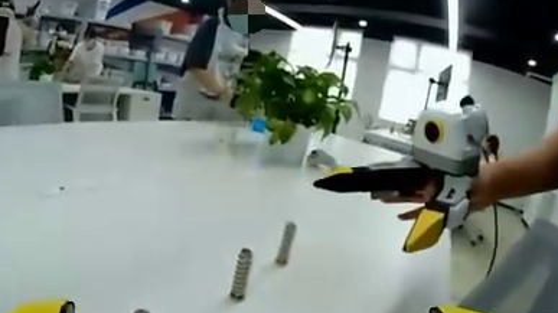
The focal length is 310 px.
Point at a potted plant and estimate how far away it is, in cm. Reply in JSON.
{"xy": [302, 101], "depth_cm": 85.0}
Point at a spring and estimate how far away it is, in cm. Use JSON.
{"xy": [244, 263], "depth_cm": 28.0}
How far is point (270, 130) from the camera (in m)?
0.881
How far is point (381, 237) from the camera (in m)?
0.509
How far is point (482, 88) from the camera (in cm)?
383.5
